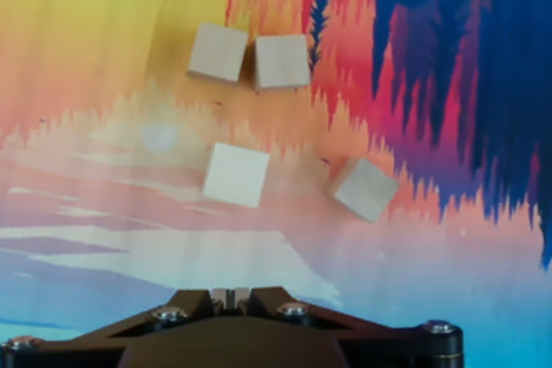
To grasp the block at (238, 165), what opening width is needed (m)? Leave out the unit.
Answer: 0.03
